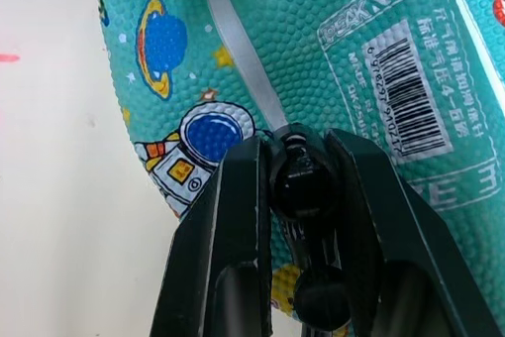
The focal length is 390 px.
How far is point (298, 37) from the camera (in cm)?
10.3
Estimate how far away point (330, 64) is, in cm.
10.1
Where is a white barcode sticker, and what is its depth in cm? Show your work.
Position in the image: (416, 130)
Endpoints: (380, 35), (424, 158)
Span in the image = √((424 - 380)² + (158 - 35)²) = 131 px
Real span ≈ 3.1 cm
Depth = focal length · real span / span in the image = 390 · 3.1 / 131 = 9.2 cm
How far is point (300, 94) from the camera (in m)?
0.10
